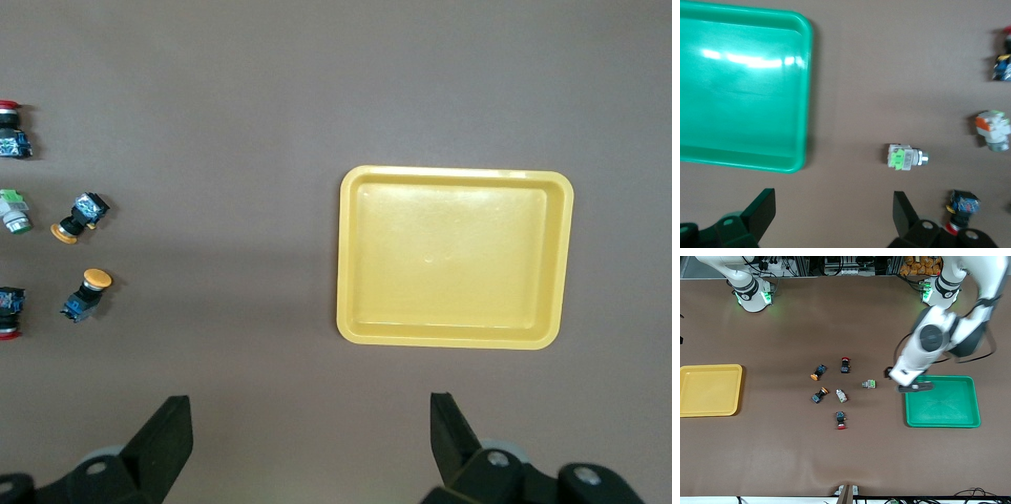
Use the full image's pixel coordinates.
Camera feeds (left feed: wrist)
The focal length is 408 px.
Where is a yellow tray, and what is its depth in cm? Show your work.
Pixel: (451, 338)
Opposite edges: (339, 254), (566, 261)
Apparent span = √((566 − 339)² + (261 − 254)²) = 227 px
Physical span ≈ 33.5 cm
Distance from the camera = focal length × physical span ÷ apparent span = 408 × 33.5 ÷ 227 = 60.2 cm
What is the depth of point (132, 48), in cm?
58.8
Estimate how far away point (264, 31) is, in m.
0.580
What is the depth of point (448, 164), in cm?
60.0
